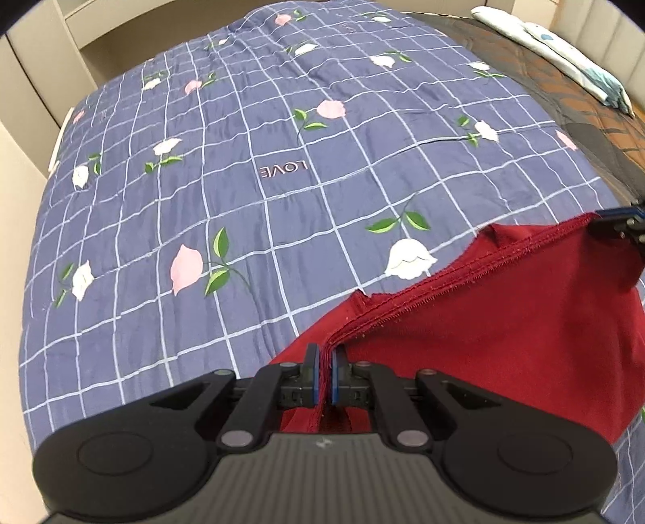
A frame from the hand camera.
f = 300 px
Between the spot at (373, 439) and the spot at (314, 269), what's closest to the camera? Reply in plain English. In the comparison between the spot at (373, 439) and the spot at (314, 269), the closer to the camera is the spot at (373, 439).
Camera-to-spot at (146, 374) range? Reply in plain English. In this image, the depth of the spot at (146, 374) is roughly 24.4 centimetres.
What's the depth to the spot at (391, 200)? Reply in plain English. The spot at (391, 200) has a depth from the camera of 31.7 centimetres.
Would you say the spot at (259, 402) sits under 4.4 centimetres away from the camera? nope
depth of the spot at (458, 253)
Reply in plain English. From where the picture was taken, the spot at (458, 253) is about 27.8 centimetres away.
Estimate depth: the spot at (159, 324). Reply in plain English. From the lens, the spot at (159, 324) is about 26.5 centimetres away.
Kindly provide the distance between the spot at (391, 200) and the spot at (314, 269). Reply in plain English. The spot at (314, 269) lies at a distance from the spot at (391, 200) of about 11.8 centimetres.
